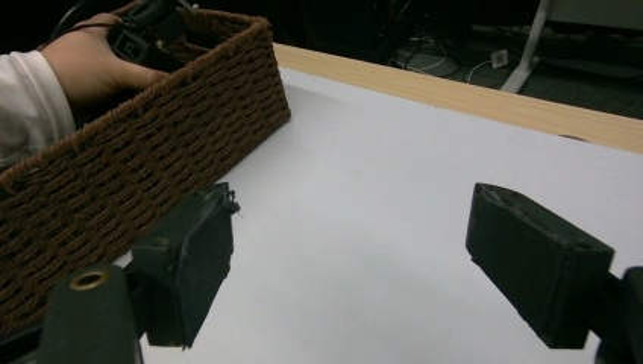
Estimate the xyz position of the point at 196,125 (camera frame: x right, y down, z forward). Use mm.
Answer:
(-120, -54, 317)

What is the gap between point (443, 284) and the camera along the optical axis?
0.250m

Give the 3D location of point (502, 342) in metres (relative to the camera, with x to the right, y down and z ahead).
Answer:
(0.121, 0.107, 0.218)

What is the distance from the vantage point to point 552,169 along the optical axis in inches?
12.22

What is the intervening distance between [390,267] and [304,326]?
0.268ft

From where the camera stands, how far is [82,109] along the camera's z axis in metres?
0.304

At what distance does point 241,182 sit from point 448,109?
27.9cm

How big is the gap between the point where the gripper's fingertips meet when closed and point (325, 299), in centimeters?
16.6

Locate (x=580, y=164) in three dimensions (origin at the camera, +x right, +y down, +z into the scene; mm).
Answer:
(245, -16, 309)

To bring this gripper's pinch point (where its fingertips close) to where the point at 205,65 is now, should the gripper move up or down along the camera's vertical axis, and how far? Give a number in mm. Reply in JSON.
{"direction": "up", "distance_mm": 112}

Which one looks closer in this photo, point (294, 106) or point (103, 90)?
point (103, 90)

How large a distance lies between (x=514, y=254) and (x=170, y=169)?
30.1 centimetres

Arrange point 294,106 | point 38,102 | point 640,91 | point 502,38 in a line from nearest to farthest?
1. point 38,102
2. point 294,106
3. point 640,91
4. point 502,38

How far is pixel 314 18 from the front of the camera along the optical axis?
1507 millimetres

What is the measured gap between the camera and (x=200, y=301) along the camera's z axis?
0.075m

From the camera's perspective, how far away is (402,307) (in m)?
0.243

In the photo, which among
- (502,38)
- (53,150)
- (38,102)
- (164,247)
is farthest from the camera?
(502,38)

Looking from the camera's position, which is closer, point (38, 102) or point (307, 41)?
point (38, 102)

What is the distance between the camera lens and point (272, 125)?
0.397m

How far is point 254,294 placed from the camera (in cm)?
26.6

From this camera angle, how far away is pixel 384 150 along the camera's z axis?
1.183ft

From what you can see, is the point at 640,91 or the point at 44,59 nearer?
the point at 44,59

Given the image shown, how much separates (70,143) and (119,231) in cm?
9.0

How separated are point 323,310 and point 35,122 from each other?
282mm

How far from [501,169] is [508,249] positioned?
273 millimetres

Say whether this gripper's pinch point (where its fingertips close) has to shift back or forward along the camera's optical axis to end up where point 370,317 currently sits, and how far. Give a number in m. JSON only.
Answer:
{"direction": "forward", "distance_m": 0.129}

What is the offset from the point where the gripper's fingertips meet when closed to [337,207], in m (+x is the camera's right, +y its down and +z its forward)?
(0.007, 0.018, 0.203)
